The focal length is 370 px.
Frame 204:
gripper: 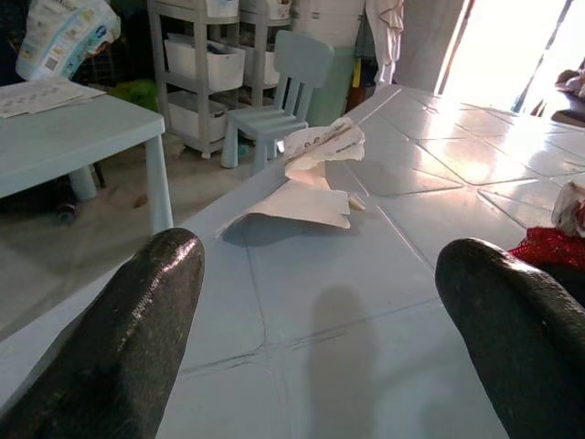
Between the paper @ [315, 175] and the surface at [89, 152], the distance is 31.6 in.
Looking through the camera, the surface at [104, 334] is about 2.5 in away.
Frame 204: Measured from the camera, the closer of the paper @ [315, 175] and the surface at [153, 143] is the paper @ [315, 175].
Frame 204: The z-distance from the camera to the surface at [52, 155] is 33.0 in.
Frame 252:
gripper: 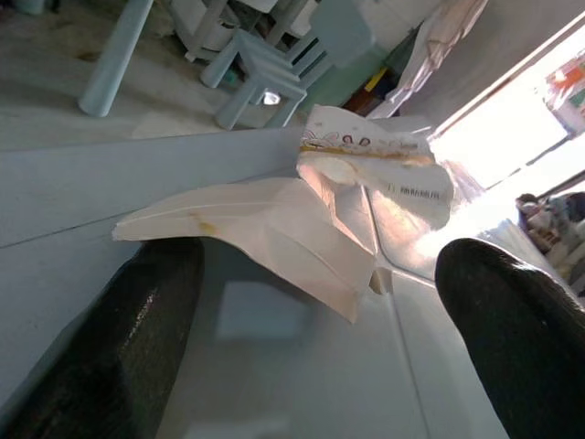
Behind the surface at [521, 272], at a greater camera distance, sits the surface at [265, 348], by 1.1 in.
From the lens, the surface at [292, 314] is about 4.6 in away.
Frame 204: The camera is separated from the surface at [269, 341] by 6.5 in.
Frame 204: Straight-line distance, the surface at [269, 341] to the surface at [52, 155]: 34.9 in.
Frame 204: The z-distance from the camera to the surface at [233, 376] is 5.9 in.
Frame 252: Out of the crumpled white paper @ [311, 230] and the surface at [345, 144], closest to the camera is the crumpled white paper @ [311, 230].
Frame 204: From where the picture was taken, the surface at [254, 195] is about 10.7 in away.
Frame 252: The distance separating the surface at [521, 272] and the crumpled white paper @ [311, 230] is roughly 2.1 in.
